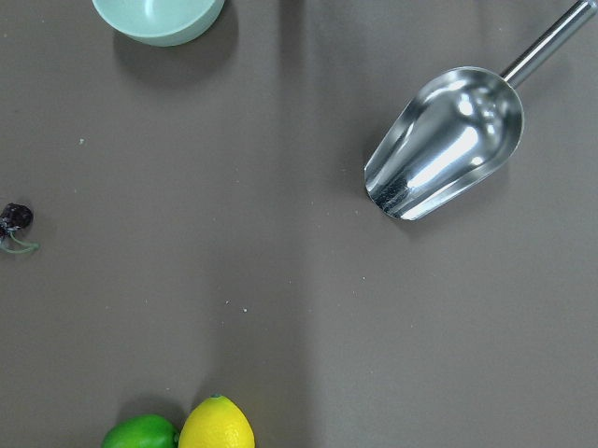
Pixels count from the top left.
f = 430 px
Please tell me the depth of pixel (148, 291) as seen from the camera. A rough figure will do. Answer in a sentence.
From the lens, pixel (148, 291) is about 43 cm away.

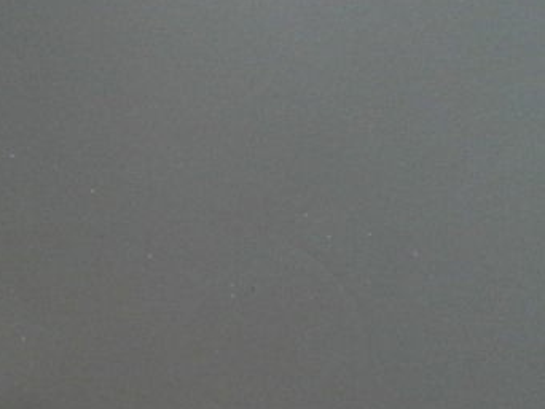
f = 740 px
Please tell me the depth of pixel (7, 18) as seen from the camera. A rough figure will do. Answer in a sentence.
From the lens, pixel (7, 18) is about 25 cm away.

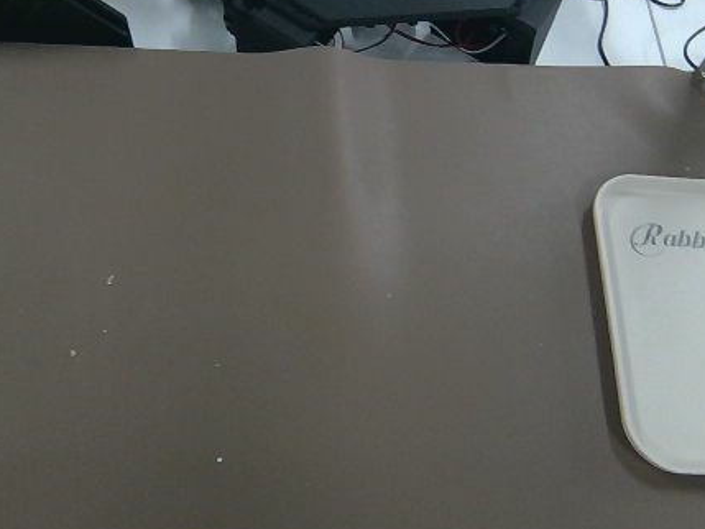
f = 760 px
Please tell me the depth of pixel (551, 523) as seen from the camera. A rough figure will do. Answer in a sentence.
From the lens, pixel (551, 523) is about 48 cm away.

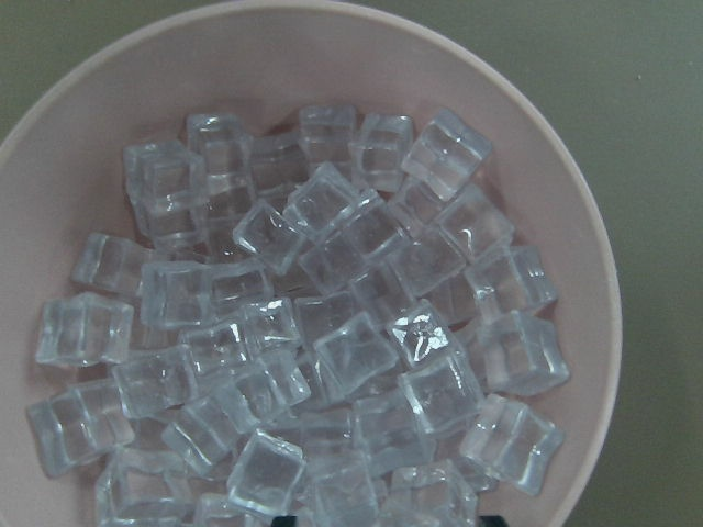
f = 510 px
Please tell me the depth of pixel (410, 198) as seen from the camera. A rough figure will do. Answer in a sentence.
From the lens, pixel (410, 198) is about 20 cm away.

